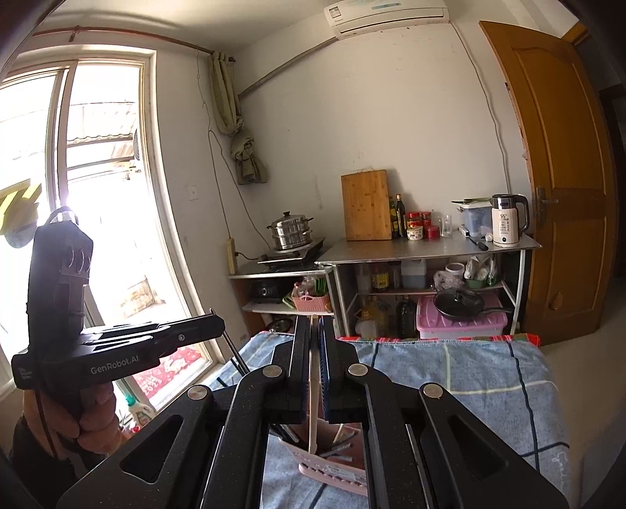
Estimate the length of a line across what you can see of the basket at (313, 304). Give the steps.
True size ≈ 21.9 cm
Edges: (294, 305), (330, 302)
Size in the image = sqrt((330 - 294)^2 + (305 - 302)^2) = 36 px
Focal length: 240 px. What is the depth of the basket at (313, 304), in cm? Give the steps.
Depth = focal length * true size / size in the image = 240 * 21.9 / 36 = 146.0 cm
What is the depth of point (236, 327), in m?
1.608
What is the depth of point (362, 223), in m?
1.523
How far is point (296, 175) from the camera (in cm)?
167.3
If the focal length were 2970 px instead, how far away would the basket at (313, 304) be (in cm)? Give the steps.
Depth = focal length * true size / size in the image = 2970 * 21.9 / 36 = 1806.7 cm
